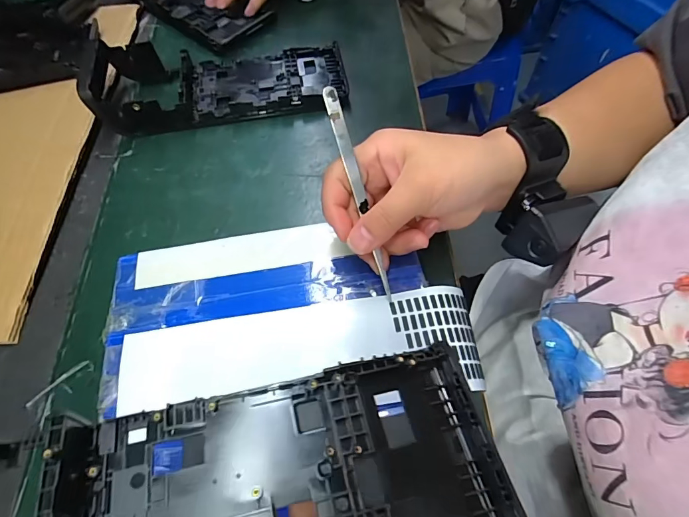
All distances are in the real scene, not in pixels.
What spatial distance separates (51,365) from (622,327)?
333 millimetres

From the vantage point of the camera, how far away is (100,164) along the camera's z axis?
328mm

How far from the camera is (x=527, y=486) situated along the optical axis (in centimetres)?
28.8

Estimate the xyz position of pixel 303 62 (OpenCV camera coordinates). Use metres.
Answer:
(-0.039, -0.184, 0.371)

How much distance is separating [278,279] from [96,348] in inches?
4.95

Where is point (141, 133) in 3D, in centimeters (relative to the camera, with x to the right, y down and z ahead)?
(-17.7, -10.9, 33.9)

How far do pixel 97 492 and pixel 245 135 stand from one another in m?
0.28

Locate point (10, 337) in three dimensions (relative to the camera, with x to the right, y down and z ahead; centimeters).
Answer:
(-22.4, 5.3, 25.7)

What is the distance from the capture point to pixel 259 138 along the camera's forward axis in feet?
1.11

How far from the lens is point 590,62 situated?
1.12 metres

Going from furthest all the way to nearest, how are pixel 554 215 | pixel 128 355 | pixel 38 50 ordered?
pixel 38 50, pixel 554 215, pixel 128 355

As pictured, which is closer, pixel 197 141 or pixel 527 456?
pixel 527 456

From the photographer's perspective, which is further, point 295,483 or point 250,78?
point 250,78

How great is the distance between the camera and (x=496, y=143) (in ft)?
0.79

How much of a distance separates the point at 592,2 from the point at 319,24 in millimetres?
981

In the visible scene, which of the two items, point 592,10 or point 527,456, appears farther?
point 592,10

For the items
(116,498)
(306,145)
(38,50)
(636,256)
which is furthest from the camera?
(38,50)

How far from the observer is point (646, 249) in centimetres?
20.1

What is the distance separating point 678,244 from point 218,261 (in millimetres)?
257

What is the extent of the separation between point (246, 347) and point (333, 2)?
389mm

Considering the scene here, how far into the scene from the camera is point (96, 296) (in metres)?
0.27

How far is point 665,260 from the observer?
0.19 metres

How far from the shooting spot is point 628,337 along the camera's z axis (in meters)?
0.20
